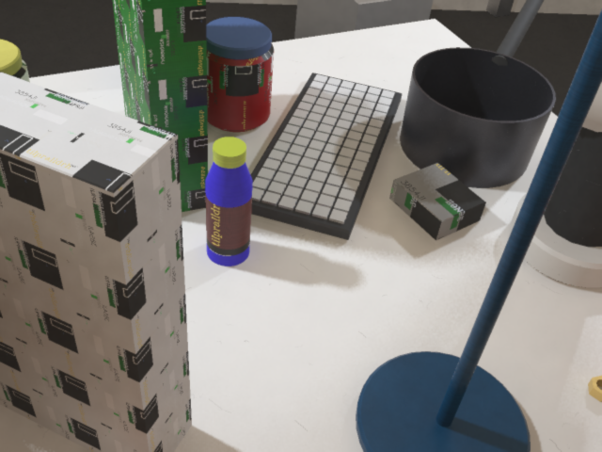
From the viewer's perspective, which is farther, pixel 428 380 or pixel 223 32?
pixel 223 32

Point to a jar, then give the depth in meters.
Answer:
(238, 73), 0.779 meters

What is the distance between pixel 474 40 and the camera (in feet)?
10.44

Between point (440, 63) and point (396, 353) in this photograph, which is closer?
point (396, 353)

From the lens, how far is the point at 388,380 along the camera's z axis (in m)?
0.57

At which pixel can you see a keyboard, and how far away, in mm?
[324,155], 792 mm

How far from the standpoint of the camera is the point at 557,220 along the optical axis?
2.264 feet

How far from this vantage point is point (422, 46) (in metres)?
1.05

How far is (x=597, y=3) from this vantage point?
3472 mm

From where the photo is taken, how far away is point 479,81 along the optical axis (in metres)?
0.88

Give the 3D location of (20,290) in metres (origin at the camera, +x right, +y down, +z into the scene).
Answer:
(-0.170, 0.039, 0.406)

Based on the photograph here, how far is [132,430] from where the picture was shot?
0.46 metres

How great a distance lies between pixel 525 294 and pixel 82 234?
0.48 meters

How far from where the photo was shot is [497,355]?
0.62 metres

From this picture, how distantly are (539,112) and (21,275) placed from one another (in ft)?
2.14

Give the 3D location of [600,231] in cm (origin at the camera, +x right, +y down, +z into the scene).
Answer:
(30.0, 0.5, 67.0)

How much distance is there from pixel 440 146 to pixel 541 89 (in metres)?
0.16

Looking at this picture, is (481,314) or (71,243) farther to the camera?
(481,314)

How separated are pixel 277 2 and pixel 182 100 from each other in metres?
2.82
